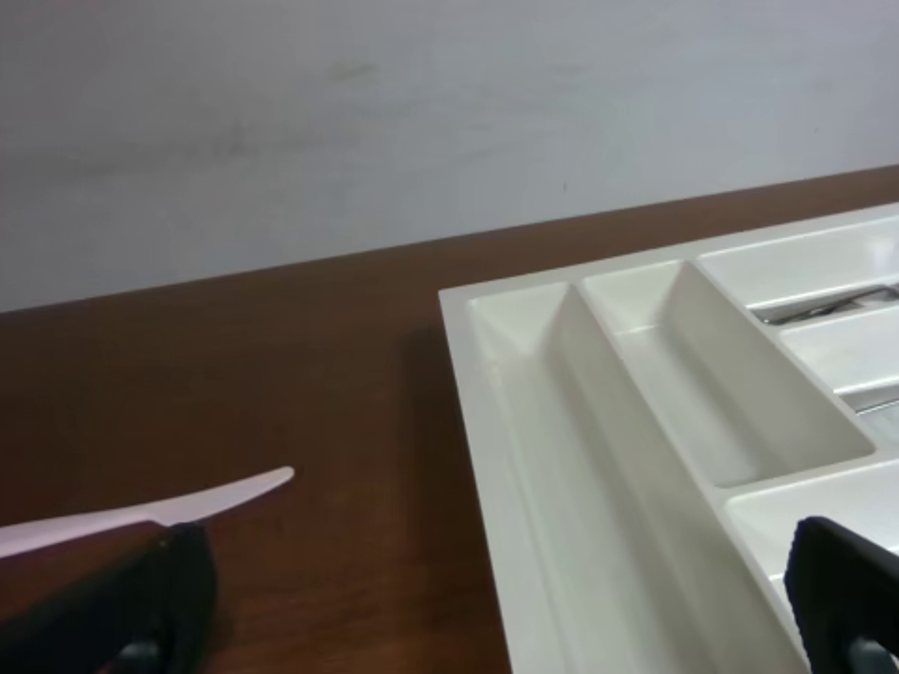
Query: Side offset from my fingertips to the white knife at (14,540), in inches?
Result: Left 10.9 in.
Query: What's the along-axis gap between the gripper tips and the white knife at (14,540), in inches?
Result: 7.1 in.
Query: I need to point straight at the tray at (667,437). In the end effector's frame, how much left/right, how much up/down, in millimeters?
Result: Right 74 mm / down 91 mm.
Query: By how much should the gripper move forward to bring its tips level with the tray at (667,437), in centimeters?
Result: 15.9 cm.
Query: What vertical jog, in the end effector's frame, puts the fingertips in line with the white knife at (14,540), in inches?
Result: Down 7.0 in.
